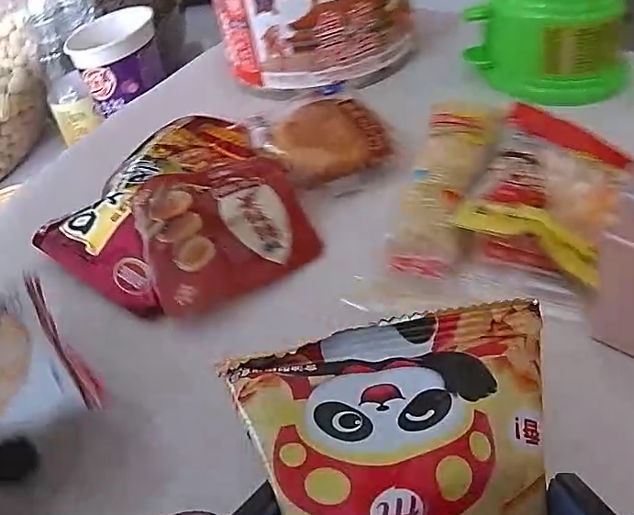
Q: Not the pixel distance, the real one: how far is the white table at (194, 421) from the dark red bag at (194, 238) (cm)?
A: 8.1 cm
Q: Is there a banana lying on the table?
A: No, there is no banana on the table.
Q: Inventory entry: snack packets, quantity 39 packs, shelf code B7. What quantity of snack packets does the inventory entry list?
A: The entry lists 39 packs.
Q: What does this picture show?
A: It shows a pale tabletop with several snack packets, including one with a cartoon panda close to the camera, and some containers towards the back.
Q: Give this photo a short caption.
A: Assorted packaged snacks on a white table
